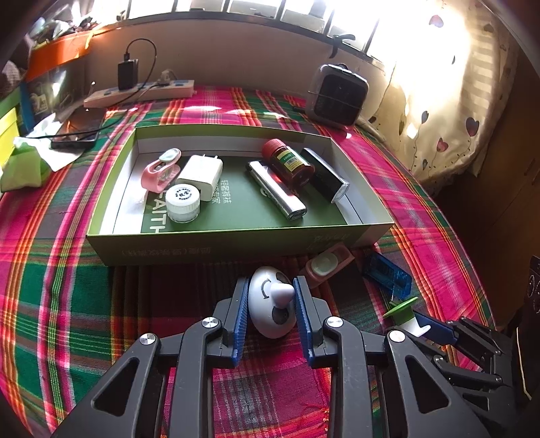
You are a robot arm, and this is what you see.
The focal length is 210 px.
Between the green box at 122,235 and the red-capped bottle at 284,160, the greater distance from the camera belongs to the red-capped bottle.
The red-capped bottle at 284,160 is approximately 1.2 in in width.
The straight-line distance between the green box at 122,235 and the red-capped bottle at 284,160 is 6.1 in.
